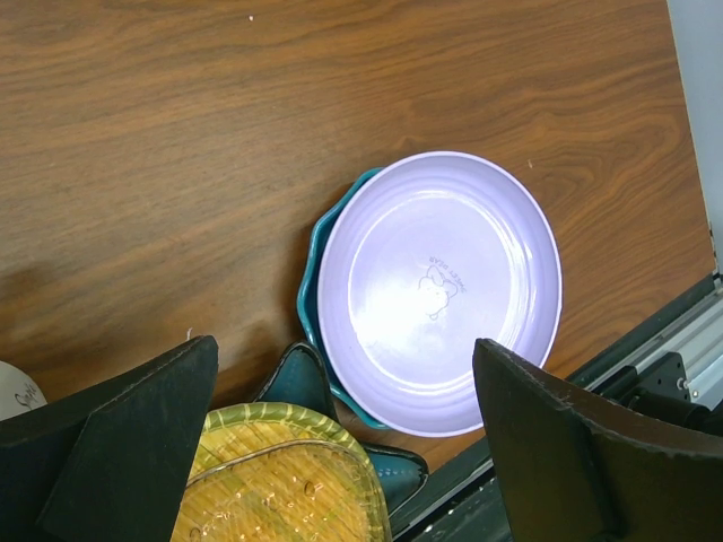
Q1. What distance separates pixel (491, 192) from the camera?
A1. Around 33.3 cm.

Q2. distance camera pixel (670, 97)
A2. I'd estimate 50.4 cm.

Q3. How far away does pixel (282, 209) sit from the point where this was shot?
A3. Pixel (282, 209) sits about 29.4 cm away.

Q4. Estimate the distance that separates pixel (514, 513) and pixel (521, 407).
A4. The distance is about 2.9 cm.

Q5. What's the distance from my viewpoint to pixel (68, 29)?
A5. Depth: 23.8 cm.

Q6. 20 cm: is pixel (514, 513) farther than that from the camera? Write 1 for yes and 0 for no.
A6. 0

